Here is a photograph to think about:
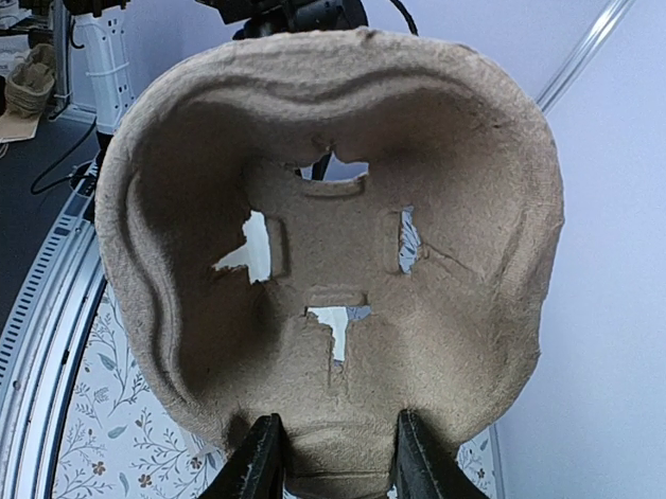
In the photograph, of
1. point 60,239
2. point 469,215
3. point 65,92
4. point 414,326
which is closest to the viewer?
point 469,215

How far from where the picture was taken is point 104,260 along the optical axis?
0.227 ft

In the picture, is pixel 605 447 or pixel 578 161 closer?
pixel 605 447

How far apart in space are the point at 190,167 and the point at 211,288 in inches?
1.33

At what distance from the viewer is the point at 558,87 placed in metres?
0.626

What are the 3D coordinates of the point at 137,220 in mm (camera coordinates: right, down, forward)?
(-41, -6, 69)

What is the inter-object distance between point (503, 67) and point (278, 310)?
2.457 feet

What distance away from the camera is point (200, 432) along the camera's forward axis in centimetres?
8.4

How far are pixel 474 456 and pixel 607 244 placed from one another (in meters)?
0.438

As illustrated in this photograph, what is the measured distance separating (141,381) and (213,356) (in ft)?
1.422

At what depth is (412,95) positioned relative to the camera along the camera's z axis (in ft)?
0.204

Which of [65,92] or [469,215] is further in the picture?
[65,92]

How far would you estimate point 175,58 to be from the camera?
0.597 metres

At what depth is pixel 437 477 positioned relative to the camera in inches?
2.38

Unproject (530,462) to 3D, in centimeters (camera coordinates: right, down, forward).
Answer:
(35.3, 38.2, 50.2)

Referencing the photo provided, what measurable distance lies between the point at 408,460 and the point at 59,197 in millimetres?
697

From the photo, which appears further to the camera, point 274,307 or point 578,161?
point 578,161

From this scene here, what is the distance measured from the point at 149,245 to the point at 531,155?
0.080 m

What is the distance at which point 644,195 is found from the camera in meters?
0.430

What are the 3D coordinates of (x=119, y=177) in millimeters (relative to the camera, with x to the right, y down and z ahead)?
(-43, -15, 64)

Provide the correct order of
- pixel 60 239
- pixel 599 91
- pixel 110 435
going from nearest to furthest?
pixel 110 435
pixel 60 239
pixel 599 91

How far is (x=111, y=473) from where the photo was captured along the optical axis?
1.107ft

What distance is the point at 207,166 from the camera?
8.4cm
